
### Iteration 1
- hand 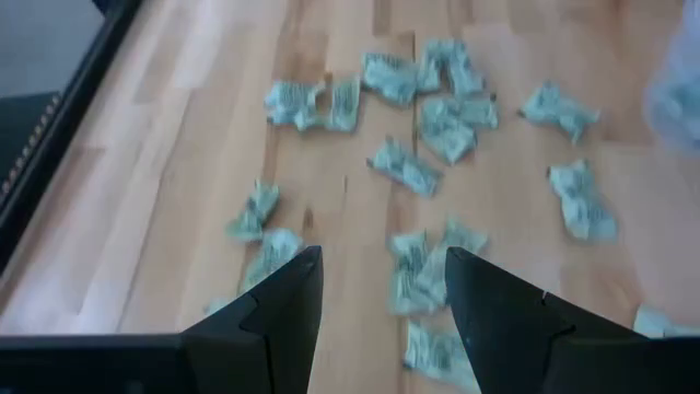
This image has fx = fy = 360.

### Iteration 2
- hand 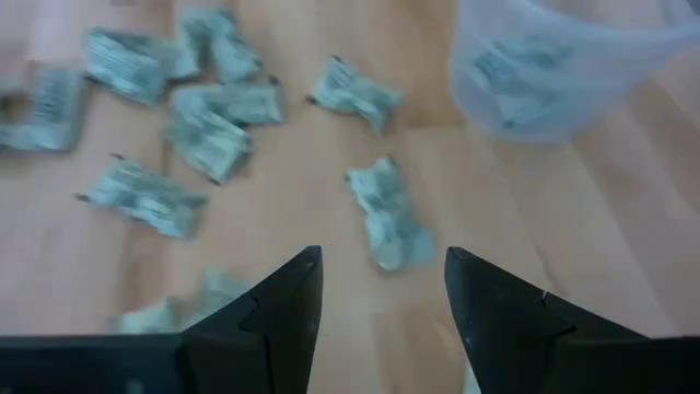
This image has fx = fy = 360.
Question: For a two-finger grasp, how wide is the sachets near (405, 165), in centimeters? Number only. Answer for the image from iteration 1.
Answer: 2.4

